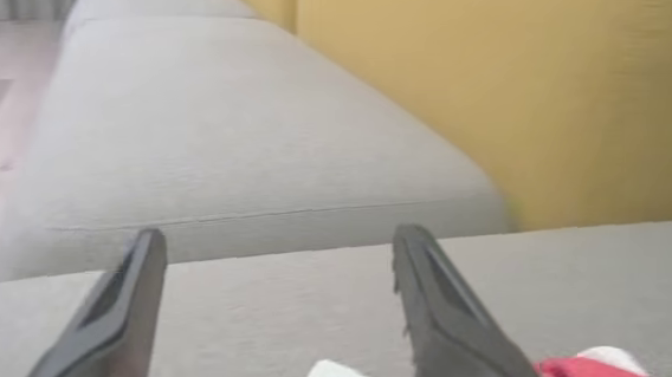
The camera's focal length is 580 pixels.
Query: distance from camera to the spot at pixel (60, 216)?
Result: 20.9 in
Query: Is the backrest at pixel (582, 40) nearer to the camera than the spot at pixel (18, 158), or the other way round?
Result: The backrest at pixel (582, 40)
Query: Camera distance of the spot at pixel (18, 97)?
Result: 75.2 in
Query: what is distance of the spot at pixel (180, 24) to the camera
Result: 51.1 in
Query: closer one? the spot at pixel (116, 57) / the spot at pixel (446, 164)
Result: The spot at pixel (446, 164)
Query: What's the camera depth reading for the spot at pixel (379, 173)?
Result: 25.6 in
